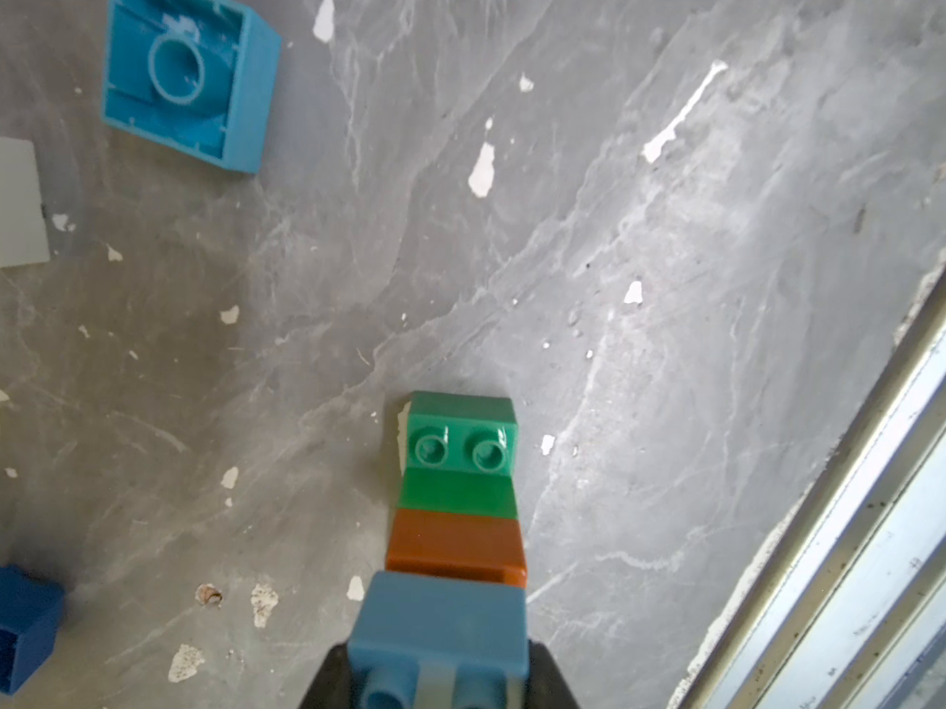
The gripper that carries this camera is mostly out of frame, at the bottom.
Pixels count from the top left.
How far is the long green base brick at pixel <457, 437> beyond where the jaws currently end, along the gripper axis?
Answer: approx. 5.4cm
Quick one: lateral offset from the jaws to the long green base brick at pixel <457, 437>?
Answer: 0.9cm right
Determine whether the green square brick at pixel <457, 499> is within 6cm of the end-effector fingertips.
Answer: yes
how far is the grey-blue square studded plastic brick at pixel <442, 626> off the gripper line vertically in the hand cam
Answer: 1.5cm up
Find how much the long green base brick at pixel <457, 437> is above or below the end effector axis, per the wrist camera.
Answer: 1.8cm up
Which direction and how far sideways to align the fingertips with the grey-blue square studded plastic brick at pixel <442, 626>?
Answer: 0.3cm right
